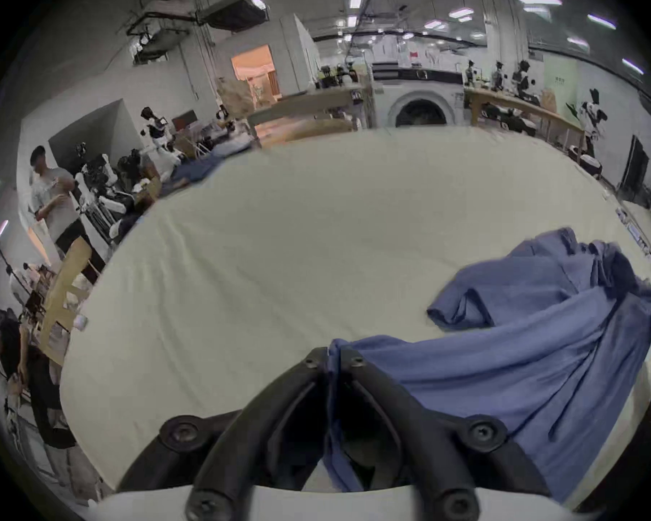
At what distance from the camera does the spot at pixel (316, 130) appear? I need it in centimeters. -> Roughly 137.9 cm.
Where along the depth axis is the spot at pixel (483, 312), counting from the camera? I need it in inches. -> About 6.3 in from the camera.
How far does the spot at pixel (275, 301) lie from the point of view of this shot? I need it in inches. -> Roughly 9.4 in from the viewpoint.
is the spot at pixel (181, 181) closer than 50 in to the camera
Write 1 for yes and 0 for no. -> 1
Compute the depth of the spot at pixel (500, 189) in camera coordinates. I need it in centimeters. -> Roughly 30.6 cm.
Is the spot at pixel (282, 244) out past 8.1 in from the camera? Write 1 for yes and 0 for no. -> 1
